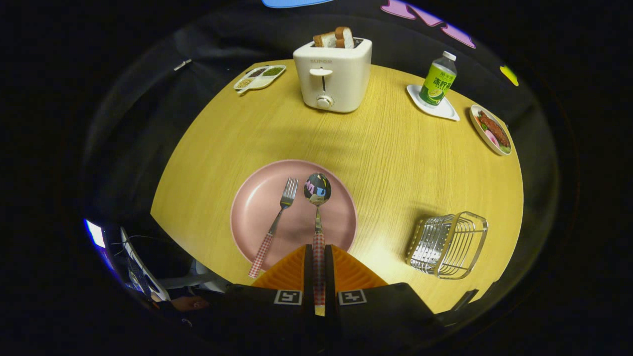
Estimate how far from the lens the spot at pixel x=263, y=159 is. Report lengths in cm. 31
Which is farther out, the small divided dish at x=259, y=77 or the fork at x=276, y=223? small divided dish
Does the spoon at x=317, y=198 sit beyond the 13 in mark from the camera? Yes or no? no
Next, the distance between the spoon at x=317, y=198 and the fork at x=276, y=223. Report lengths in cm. 8
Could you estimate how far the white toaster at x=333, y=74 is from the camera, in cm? 22
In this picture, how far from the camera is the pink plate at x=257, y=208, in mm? 261
